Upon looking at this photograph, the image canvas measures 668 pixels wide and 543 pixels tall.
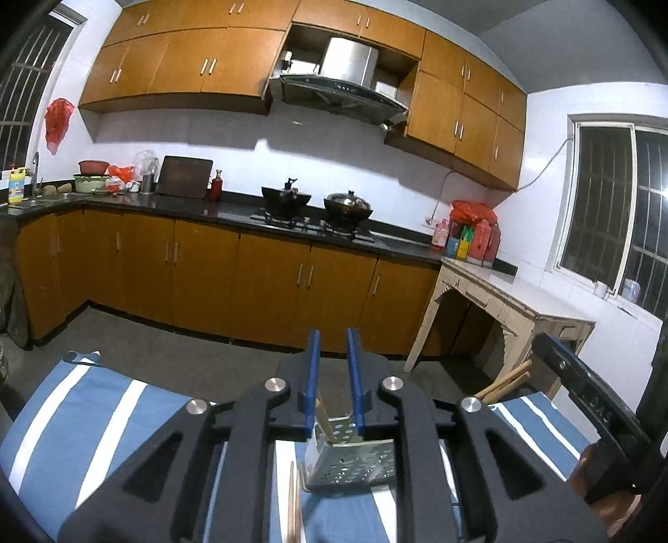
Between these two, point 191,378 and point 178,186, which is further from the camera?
point 178,186

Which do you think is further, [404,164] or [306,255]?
[404,164]

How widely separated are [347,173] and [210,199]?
1.022 metres

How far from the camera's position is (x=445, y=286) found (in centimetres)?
138.4

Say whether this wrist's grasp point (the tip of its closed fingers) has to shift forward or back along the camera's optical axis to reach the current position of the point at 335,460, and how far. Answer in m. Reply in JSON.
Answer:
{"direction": "forward", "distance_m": 0.088}

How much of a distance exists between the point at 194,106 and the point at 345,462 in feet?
6.852

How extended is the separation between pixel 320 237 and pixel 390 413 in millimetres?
1293

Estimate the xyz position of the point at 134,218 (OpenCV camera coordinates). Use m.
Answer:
(-1.132, -0.307, 1.111)

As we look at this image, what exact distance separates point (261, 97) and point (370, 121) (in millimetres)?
843

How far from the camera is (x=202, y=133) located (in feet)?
5.000

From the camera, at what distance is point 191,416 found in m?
0.059

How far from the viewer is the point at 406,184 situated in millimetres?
1899

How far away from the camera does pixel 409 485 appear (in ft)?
0.139

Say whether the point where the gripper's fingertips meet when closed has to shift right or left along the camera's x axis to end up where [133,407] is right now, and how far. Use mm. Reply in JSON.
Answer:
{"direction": "left", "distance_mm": 317}

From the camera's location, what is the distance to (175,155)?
1.528m

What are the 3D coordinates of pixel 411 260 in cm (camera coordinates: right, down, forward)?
(46.2, -7.0, 146.4)

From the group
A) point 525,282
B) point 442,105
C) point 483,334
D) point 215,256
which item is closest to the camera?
point 215,256

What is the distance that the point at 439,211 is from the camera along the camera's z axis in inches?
79.14

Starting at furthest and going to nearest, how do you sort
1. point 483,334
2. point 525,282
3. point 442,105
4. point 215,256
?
1. point 483,334
2. point 525,282
3. point 442,105
4. point 215,256

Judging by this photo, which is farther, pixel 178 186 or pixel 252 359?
pixel 178 186

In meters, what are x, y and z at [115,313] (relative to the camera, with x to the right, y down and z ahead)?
(-1.521, 0.281, 1.287)

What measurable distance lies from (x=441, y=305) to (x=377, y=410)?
1.697m

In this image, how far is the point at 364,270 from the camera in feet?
4.720

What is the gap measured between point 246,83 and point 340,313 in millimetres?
1523

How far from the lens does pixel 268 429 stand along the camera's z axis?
0.207ft

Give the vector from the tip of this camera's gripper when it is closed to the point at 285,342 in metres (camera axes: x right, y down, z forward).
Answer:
(-0.293, 0.396, 1.392)

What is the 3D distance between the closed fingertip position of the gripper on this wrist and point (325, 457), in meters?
0.178
